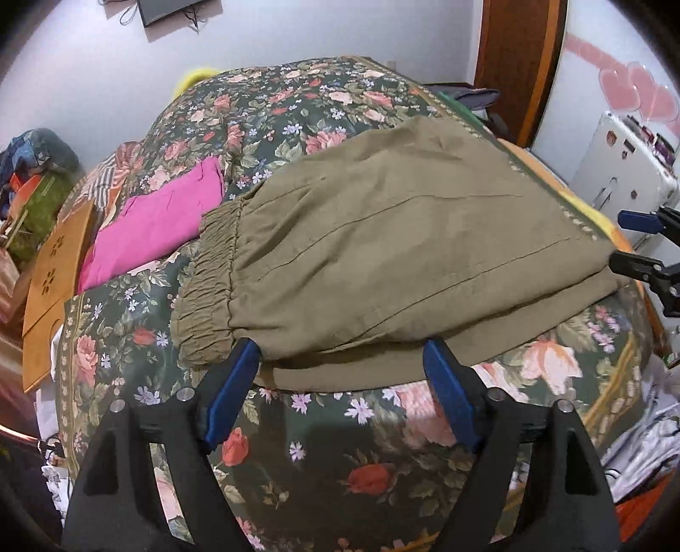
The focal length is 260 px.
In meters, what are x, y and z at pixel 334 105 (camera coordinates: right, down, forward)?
(-0.010, -0.259, 0.344)

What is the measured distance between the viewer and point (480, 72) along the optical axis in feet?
4.85

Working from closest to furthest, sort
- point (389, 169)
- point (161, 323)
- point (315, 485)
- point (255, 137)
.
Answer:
point (315, 485)
point (389, 169)
point (161, 323)
point (255, 137)

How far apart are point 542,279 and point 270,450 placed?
0.17 m

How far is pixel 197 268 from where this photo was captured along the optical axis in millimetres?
166

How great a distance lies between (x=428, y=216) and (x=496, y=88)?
234.6cm

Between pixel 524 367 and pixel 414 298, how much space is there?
0.07 meters

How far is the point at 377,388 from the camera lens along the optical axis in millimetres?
114

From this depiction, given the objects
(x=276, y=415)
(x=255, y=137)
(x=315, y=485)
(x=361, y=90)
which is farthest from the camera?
(x=361, y=90)

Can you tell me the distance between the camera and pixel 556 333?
0.336 ft

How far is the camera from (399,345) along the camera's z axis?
0.12 m

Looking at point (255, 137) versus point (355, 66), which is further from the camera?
point (355, 66)

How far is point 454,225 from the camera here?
4.93 inches

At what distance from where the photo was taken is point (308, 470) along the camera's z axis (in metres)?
0.10

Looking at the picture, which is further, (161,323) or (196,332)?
(161,323)

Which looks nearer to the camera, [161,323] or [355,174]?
[355,174]

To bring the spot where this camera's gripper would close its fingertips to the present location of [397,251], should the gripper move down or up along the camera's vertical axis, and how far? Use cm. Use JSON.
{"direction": "up", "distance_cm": 4.5}

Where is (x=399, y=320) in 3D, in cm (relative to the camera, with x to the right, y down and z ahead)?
(2.5, 2.0, 10.9)

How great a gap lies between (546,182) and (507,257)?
32.8cm

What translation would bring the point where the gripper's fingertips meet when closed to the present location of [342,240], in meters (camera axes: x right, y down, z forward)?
(0.001, -0.052, 0.006)

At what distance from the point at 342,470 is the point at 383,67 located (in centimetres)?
72.2

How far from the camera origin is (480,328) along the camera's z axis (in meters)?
0.11

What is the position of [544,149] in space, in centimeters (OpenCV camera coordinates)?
(107.6, -65.5, 94.8)

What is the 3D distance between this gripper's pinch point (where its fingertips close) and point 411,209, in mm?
80

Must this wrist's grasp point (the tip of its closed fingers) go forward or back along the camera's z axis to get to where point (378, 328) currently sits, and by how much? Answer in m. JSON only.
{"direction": "back", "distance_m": 0.020}

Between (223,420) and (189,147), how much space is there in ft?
1.73

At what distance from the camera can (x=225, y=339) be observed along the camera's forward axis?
5.04 inches
